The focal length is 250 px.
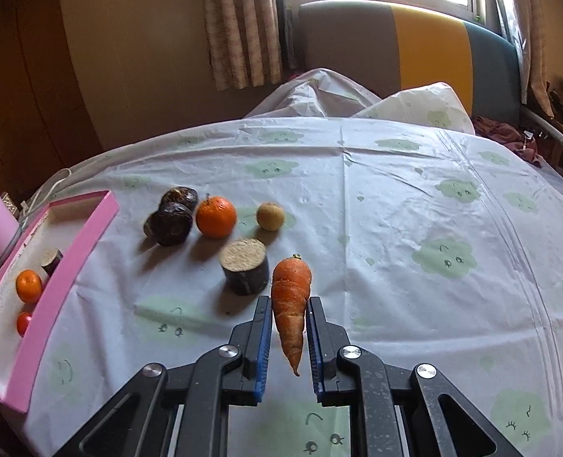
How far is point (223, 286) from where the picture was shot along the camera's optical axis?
187 mm

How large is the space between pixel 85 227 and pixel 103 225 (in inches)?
1.33

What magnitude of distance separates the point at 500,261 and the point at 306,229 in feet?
0.631

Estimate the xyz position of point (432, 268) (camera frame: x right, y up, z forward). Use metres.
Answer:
(0.122, -0.032, 0.173)

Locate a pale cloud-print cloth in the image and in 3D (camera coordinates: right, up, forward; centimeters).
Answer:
(391, 183), at (12.4, 5.3, 26.1)

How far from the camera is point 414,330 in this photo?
139 mm

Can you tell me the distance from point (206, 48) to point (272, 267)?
1.266m

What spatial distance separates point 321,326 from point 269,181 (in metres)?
0.220

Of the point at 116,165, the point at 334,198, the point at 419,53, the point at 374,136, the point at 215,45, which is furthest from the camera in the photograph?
the point at 215,45

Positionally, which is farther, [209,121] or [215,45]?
[209,121]

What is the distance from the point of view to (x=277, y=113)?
1.793 feet

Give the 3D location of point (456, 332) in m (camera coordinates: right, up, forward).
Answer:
(0.122, -0.071, 0.131)

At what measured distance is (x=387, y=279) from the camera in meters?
0.173

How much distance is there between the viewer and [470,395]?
0.095m

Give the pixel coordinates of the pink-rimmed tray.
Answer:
(67,276)

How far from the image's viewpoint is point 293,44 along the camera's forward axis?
892 millimetres

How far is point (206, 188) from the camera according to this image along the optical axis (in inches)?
11.63

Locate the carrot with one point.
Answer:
(290, 304)

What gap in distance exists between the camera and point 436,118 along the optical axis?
0.456 m

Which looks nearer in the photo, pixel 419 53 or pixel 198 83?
pixel 419 53

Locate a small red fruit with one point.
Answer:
[24,322]
